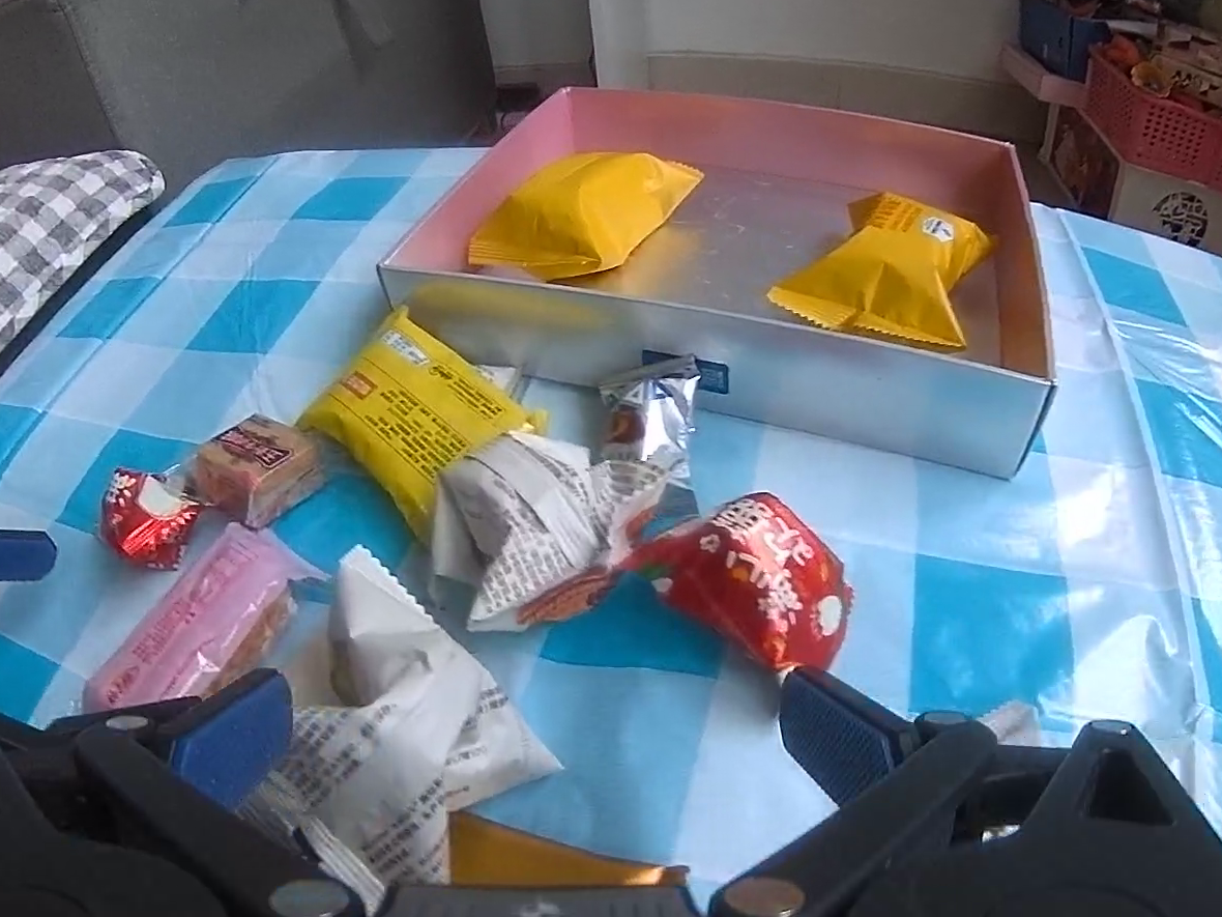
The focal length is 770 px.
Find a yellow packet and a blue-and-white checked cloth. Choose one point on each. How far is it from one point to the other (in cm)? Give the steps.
Yellow packet: pixel (417, 412), depth: about 25.8 cm
Blue-and-white checked cloth: pixel (1059, 578), depth: about 20.5 cm
Offset across the image: about 21.5 cm
Depth offset = 25.8 - 20.5 = 5.3 cm
Distance = sqrt(offset across the image^2 + depth offset^2) = sqrt(21.5^2 + 5.3^2) = 22.1 cm
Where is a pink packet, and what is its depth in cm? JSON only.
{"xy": [194, 626], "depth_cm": 21.7}
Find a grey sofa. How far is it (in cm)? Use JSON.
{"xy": [210, 51], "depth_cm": 52.6}
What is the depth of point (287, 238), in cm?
40.0
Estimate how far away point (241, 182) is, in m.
0.462
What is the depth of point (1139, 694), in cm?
17.4
